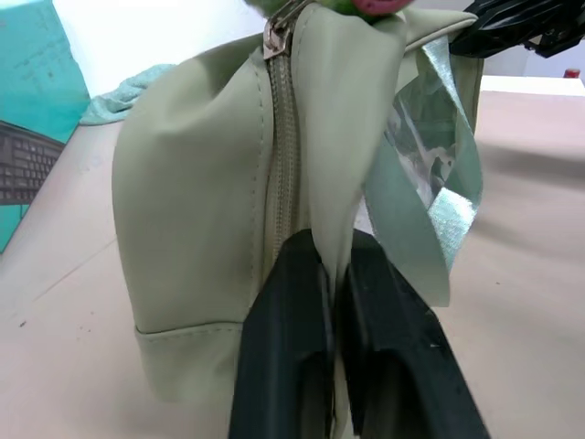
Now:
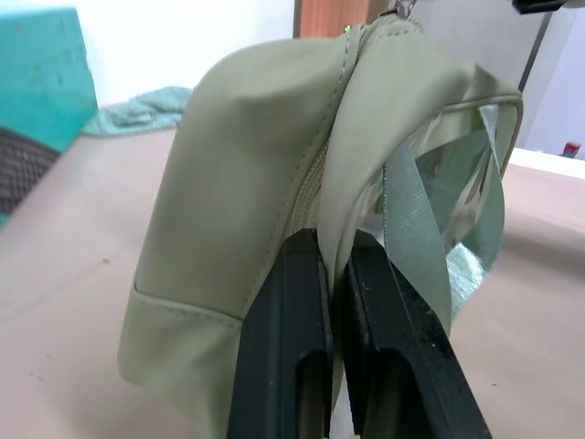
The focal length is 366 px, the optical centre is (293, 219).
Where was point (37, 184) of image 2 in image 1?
[49, 174]
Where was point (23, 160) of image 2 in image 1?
[32, 153]
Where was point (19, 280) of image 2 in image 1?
[51, 258]
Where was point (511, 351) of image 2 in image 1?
[512, 255]
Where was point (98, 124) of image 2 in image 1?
[94, 112]
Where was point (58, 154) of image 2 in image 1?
[63, 145]
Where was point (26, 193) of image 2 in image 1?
[40, 183]
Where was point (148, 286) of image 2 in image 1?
moved
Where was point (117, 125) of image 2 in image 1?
[112, 111]
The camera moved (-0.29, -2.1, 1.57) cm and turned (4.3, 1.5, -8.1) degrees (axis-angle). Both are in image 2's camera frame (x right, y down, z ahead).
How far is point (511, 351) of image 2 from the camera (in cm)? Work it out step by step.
In image 1: (512, 255)
Lens distortion: small
With the camera's turn undone = (512, 255) rotated by (-4.3, -1.5, 8.1) degrees = (493, 312)
Disparity in y = 312 - 351 = -39 px
Pixels from centre = 312 - 219 = 93 px
Depth = (focal length × move down - pixels from centre × move ahead) / disparity = (366 × (-2.1) - 93 × 1.57) / (-39) = (-768.6 - 146.01) / (-39) = -914.61 / (-39) = 23.5 cm
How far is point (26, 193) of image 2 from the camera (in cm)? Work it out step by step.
In image 1: (40, 183)
Lens distortion: small
With the camera's turn undone = (40, 183) rotated by (-4.3, -1.5, 8.1) degrees = (34, 174)
Disparity in y = 174 - 193 = -19 px
Pixels from centre = 174 - 219 = -45 px
Depth = (focal length × move down - pixels from centre × move ahead) / disparity = (366 × (-2.1) - (-45) × 1.57) / (-19) = (-768.6 - (-70.65)) / (-19) = -697.95 / (-19) = 36.7 cm
